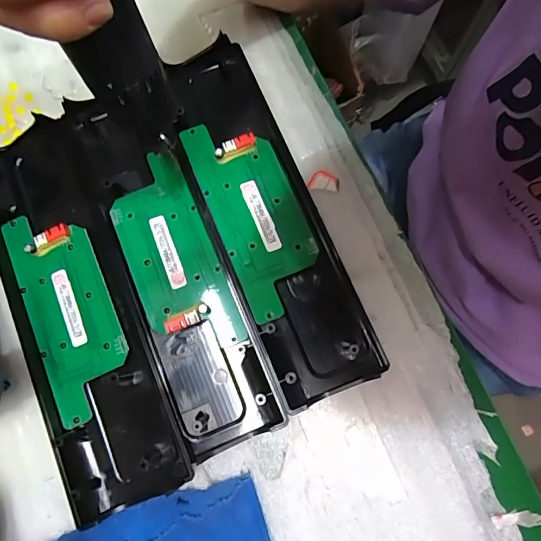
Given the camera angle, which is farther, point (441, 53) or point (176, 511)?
point (441, 53)

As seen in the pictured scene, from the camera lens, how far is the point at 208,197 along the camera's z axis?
27.3cm

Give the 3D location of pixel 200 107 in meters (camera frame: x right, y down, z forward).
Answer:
(-0.052, -0.120, 0.312)

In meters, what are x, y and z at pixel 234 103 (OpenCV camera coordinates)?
(-0.027, -0.125, 0.316)

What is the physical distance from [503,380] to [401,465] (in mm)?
231

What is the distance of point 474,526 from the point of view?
23.9cm

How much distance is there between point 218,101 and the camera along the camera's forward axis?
1.030ft

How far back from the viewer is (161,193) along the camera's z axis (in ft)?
0.91

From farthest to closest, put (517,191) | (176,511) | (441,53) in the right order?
(441,53) → (517,191) → (176,511)

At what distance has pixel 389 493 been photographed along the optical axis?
244 millimetres

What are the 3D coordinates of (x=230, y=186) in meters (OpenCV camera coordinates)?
(-0.026, -0.055, 0.275)

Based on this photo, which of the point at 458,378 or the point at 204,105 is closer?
the point at 458,378

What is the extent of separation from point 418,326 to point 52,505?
0.25 m

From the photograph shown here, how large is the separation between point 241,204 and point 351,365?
0.12 metres

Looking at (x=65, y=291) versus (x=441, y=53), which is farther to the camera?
(x=441, y=53)

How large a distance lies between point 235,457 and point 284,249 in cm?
13.1

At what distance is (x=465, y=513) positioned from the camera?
0.24 meters

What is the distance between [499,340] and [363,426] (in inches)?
8.29

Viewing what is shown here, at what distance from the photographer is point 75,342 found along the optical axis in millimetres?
259

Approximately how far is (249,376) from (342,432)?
6.5cm

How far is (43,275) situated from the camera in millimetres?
268

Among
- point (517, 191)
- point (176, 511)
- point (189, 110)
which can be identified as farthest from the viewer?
point (189, 110)

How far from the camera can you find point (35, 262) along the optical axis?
0.27m
